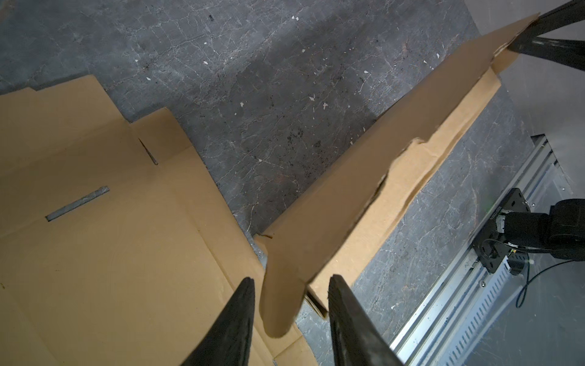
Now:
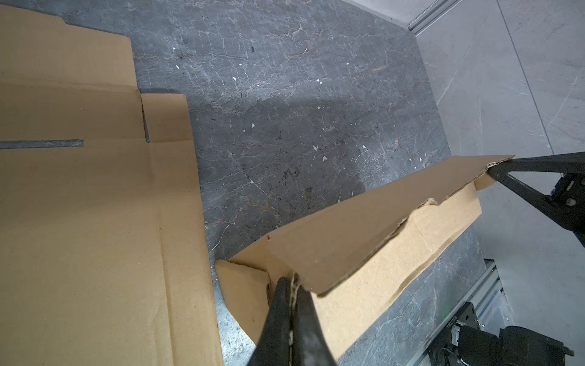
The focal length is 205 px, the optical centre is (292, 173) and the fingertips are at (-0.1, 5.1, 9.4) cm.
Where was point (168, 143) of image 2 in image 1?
[173, 158]
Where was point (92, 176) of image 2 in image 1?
[129, 211]
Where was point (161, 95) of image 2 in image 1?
[146, 117]
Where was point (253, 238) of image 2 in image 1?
[278, 209]
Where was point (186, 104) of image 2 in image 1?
[171, 114]
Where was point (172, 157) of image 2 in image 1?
[182, 169]
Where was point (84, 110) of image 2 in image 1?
[94, 160]
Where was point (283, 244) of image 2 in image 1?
[284, 238]
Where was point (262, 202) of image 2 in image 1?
[276, 175]
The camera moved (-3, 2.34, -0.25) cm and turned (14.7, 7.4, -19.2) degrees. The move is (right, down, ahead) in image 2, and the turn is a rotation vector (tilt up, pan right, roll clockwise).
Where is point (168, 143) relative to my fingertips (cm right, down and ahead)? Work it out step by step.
Same point in image 1: (173, 158)
Lens distortion: small
With the camera's turn undone = (173, 158) rotated by (-14.7, -7.4, 19.2) degrees = (140, 165)
Shift in x = 140 - 168 = -28 px
Pixels from centre = 140 - 292 = -152 px
Depth = (focal length * move right - pixels from centre * move ahead) / shift = (205 * (-3) - (-152) * (-0.25)) / (-28) = (-615 - 38) / (-28) = -653 / (-28) = 23.3 cm
Right of the camera ~ -14.1 cm
Down from the camera ~ -3.2 cm
From the fingertips = (right, down, depth) - fingertips = (-14.1, -3.2, 23.3) - (-0.1, 5.1, 9.4) = (-14.0, -8.3, 13.9) cm
Between the fingers? no
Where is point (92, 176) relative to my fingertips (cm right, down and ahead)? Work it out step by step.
Same point in image 1: (129, 211)
Lens distortion: small
With the camera's turn undone = (129, 211) rotated by (-14.7, -7.4, 19.2) degrees = (57, 203)
Shift in x = 57 - 92 = -35 px
Pixels from centre = 57 - 292 = -235 px
Depth = (focal length * move right - pixels from centre * move ahead) / shift = (205 * (-3) - (-235) * (-0.25)) / (-35) = (-615 - 58.75) / (-35) = -673.75 / (-35) = 19.2 cm
Right of the camera = (x - centre x) * depth / focal length = (92 - 292) * 19.2 / 205 = -18.7 cm
Down from the camera = (y - centre y) * depth / focal length = (176 - 173) * 19.2 / 205 = 0.3 cm
From the fingertips = (right, down, depth) - fingertips = (-18.7, 0.3, 19.2) - (-0.1, 5.1, 9.4) = (-18.6, -4.8, 9.8) cm
Between the fingers? no
